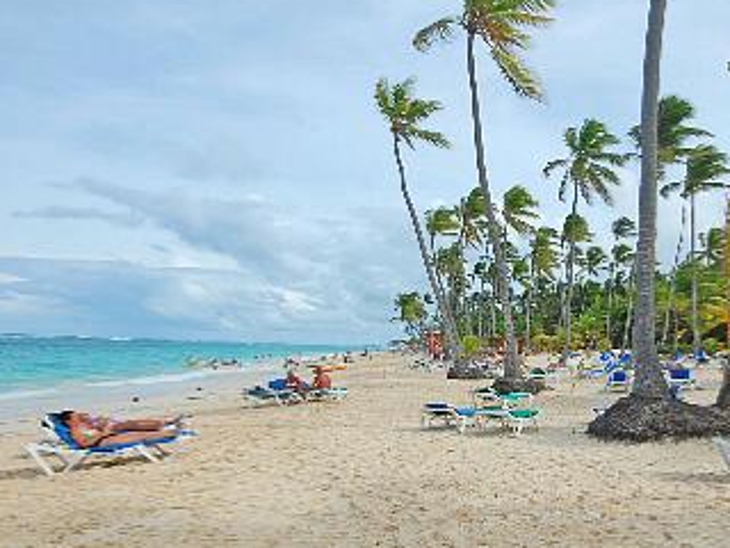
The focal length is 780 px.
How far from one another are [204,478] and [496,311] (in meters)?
62.3

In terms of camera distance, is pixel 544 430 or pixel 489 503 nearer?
pixel 489 503

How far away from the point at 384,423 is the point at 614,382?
7976mm

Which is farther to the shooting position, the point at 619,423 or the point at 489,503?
the point at 619,423

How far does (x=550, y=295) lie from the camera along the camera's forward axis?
69914 millimetres

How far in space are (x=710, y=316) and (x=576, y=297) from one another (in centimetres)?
5775

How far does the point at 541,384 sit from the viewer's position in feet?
62.7

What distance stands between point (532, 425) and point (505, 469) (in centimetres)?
403

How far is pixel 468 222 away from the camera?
36.6m

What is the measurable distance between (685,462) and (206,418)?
10611mm

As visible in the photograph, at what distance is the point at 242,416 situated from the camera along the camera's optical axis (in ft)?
53.7

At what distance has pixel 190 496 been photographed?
787cm

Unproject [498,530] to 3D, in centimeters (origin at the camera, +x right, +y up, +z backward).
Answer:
(102, -198, -582)

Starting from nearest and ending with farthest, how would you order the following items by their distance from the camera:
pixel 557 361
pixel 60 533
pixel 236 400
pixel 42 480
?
pixel 60 533
pixel 42 480
pixel 236 400
pixel 557 361

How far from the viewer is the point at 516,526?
592 cm

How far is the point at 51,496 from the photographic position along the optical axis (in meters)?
8.41

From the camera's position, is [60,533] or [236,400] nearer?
[60,533]

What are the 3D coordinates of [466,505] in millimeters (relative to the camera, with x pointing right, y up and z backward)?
(899, -2055, -6751)

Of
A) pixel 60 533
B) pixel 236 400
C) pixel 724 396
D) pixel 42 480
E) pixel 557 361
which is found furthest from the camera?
pixel 557 361

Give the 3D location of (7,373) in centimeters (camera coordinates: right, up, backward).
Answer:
(-1729, -504, -4173)

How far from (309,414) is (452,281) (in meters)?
47.3

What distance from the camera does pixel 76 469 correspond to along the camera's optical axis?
10035 mm

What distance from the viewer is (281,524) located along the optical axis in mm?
6492
